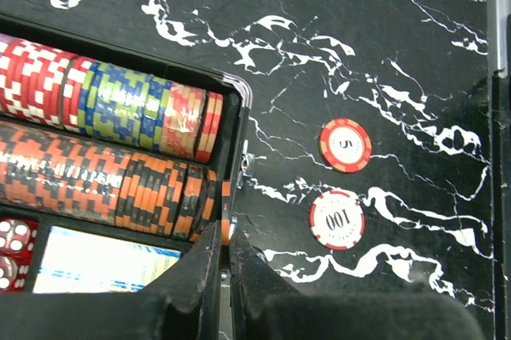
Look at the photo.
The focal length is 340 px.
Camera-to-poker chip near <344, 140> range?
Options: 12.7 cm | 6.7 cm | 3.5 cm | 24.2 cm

24.2 cm

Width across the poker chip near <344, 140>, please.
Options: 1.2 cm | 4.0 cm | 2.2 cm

4.0 cm

